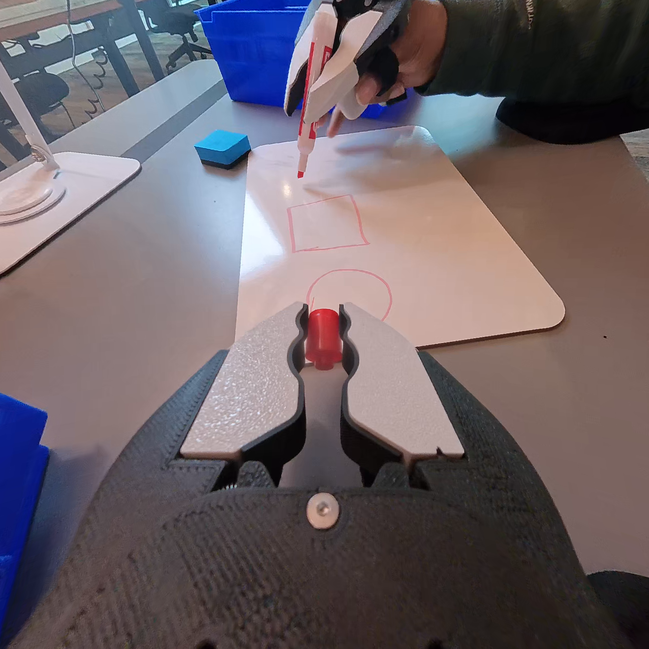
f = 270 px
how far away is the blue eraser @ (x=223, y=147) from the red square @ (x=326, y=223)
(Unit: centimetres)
17.7 cm.

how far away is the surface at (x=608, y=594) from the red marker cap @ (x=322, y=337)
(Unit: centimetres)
14.9 cm.

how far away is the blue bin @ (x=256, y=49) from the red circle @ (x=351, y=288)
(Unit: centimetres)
40.8 cm.

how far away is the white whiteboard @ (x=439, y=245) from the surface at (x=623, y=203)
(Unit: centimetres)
17.9 cm.

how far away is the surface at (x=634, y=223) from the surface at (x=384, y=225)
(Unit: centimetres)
21.0 cm.

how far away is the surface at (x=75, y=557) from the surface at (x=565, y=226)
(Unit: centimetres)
33.8 cm.

